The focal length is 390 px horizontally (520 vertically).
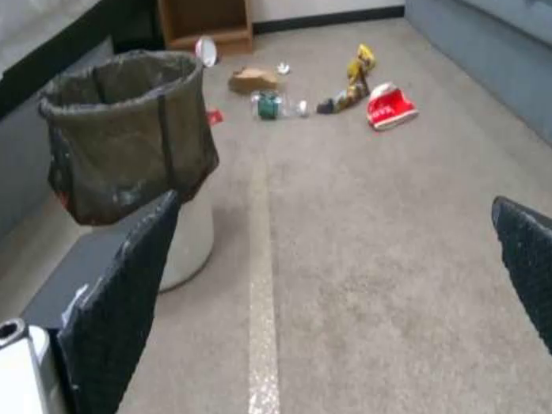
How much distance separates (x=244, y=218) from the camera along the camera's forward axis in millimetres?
767

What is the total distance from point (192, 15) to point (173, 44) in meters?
0.172

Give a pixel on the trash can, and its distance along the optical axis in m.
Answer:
(128, 142), 0.522 m

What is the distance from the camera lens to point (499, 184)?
0.752 metres

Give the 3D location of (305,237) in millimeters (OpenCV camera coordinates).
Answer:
(54, 40, 701)

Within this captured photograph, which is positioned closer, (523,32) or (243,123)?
(523,32)

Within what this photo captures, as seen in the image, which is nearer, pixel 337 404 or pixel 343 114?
pixel 337 404

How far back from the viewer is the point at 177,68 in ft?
2.203

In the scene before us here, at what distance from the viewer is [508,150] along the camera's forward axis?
841mm

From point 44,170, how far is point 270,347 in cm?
71.0

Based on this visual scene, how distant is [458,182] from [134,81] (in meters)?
0.645

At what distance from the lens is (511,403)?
424mm

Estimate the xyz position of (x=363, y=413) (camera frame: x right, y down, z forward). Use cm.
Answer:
(10.0, 17.6, 43.8)

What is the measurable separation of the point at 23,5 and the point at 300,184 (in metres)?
0.626

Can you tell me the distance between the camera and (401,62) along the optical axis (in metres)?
1.388

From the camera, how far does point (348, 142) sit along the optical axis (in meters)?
0.965

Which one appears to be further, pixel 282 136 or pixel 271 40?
pixel 271 40

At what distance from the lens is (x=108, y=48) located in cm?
129.1
